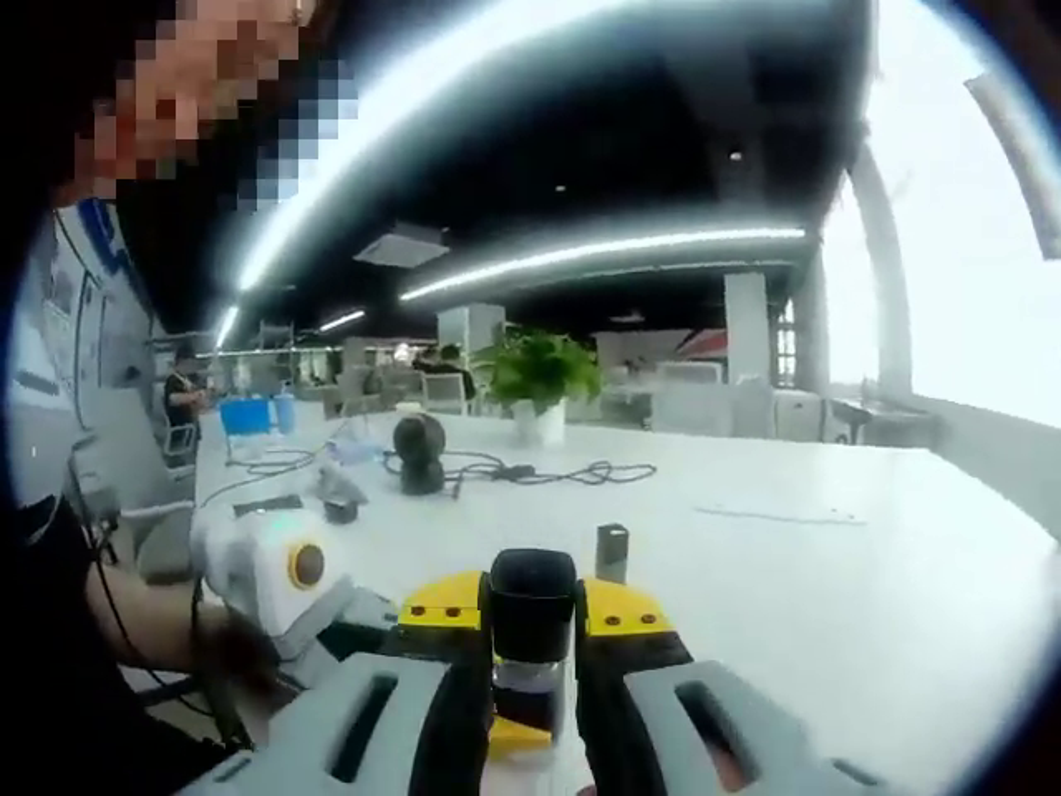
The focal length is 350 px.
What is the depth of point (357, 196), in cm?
236.2
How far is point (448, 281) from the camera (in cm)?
436.1
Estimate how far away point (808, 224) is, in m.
2.532
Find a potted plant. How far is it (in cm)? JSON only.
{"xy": [536, 368], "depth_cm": 86.8}
